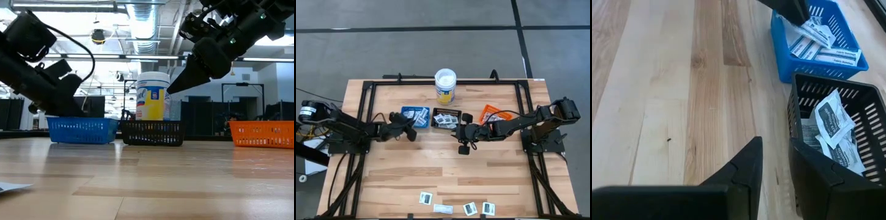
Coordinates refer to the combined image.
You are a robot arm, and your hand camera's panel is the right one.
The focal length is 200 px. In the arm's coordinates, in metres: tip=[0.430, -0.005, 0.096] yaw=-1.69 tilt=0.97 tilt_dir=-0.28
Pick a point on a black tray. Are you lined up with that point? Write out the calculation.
Black tray: pixel (879, 116)
Spot straight below the gripper: (744, 189)
Offset right in the picture ≈ 0.142 m
Offset up in the picture ≈ 0.074 m
Picture right, in the arm's axes = (cos(yaw), sin(yaw)) = (cos(-1.69), sin(-1.69)) = (-0.119, -0.993)
Picture up, in the arm's axes = (-sin(yaw), cos(yaw)) = (0.993, -0.119)
Move = offset right · picture right + offset up · picture up = 0.142 · (-0.119, -0.993) + 0.074 · (0.993, -0.119) = (0.057, -0.150) m
Target = tip + move = (0.430, -0.005) + (0.057, -0.150) = (0.487, -0.155) m
Distance to move = √(0.057² + (-0.150)²) = 0.160 m
Lined up (within 0.02 m)? 0.160 ≥ 0.02, so no
